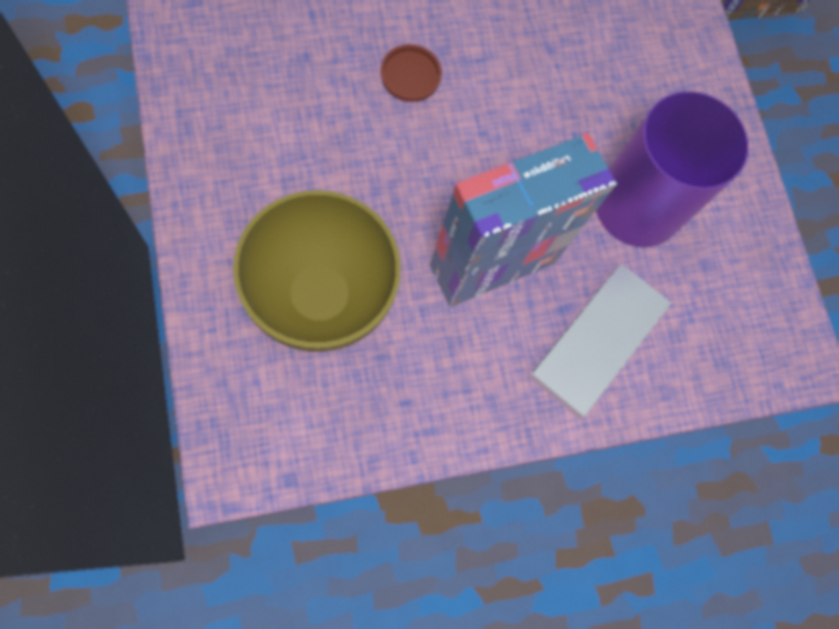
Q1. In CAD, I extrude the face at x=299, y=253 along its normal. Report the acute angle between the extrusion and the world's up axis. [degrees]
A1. 42 degrees.

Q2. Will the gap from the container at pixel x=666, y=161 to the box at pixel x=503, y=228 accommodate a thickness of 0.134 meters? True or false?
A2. False.

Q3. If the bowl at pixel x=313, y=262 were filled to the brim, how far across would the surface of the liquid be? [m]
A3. 0.148 meters.

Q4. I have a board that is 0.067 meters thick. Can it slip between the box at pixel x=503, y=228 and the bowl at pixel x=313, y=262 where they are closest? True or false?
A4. False.

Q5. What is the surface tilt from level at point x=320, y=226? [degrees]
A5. 58 degrees.

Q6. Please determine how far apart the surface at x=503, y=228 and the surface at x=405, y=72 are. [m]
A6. 0.344 meters.

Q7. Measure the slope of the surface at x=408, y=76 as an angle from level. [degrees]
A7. 0 degrees.

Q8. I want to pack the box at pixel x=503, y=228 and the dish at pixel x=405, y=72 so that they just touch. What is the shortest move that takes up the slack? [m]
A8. 0.182 meters.

